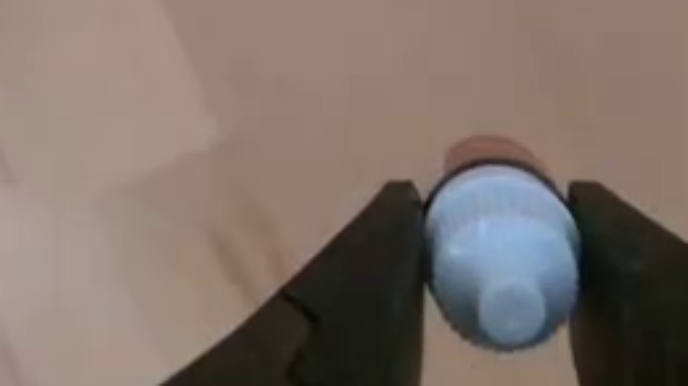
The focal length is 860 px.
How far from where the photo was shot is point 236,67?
24.0 cm

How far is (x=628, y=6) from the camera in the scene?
0.208 m

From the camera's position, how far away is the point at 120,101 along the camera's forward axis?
0.252m

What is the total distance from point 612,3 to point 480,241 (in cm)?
13.8

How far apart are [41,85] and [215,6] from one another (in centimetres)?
6.0

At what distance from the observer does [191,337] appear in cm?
26.5

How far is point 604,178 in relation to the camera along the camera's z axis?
22.1 cm

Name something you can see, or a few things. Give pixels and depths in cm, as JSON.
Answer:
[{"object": "small white-capped bottle", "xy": [498, 257], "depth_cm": 9.1}]

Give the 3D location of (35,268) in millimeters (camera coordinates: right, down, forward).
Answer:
(-92, 22, 273)

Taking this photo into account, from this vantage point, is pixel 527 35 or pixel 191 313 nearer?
pixel 527 35

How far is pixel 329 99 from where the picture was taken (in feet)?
0.770

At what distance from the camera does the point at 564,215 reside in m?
0.095

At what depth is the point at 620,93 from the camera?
0.702 ft

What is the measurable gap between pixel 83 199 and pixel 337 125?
0.081 m

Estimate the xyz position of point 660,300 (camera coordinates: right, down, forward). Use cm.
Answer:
(2.8, 0.9, 7.6)

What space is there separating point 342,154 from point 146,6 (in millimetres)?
69

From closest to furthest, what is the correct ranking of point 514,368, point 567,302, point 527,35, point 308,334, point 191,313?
point 308,334, point 567,302, point 527,35, point 514,368, point 191,313

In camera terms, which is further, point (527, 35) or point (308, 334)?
point (527, 35)
